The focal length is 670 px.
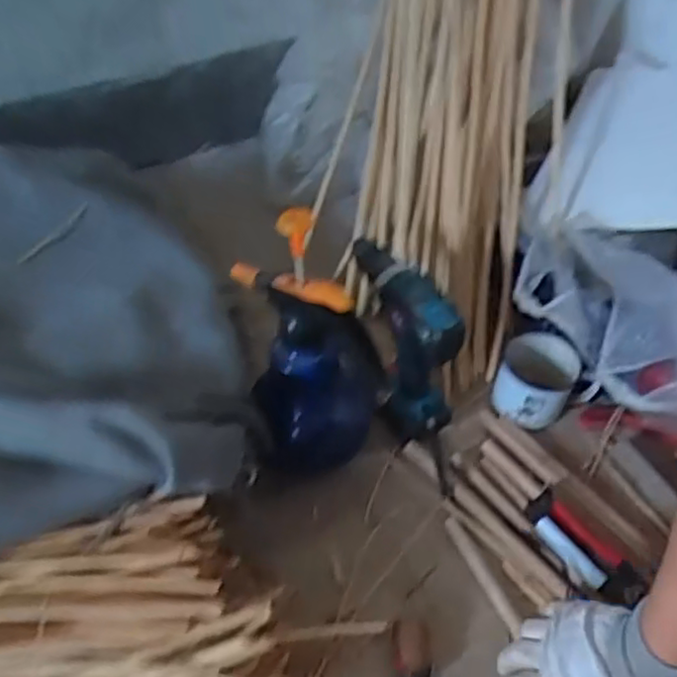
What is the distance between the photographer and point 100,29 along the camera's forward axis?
99.0 cm

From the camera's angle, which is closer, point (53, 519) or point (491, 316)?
point (53, 519)

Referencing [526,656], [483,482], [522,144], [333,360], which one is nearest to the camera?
[526,656]

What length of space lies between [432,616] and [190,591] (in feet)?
0.865

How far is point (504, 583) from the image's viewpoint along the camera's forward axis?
72.4cm

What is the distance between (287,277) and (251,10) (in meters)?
0.607

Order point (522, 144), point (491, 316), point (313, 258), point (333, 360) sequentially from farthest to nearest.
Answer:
point (313, 258) → point (491, 316) → point (522, 144) → point (333, 360)

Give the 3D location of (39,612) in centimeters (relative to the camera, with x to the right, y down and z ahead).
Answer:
(-25.4, 23.2, 57.0)

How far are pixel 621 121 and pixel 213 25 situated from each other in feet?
2.128

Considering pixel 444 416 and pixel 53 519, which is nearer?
pixel 53 519

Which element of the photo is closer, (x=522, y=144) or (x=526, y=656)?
(x=526, y=656)

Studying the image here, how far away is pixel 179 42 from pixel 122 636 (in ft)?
3.019

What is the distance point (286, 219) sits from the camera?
23.55 inches

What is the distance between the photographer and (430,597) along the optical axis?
71.2 cm

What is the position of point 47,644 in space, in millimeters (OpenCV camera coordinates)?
(-244, 256, 562)

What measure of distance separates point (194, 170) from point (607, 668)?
3.129 ft

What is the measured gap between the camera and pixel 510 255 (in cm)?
93.5

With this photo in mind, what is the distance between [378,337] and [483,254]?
0.177 m

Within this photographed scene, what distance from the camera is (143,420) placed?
0.599 meters

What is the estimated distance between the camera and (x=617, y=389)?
26.91 inches

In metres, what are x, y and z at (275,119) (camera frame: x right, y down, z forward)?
(-0.105, -0.367, 1.123)

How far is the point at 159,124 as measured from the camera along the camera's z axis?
3.600ft

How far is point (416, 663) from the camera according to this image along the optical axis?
25.02 inches
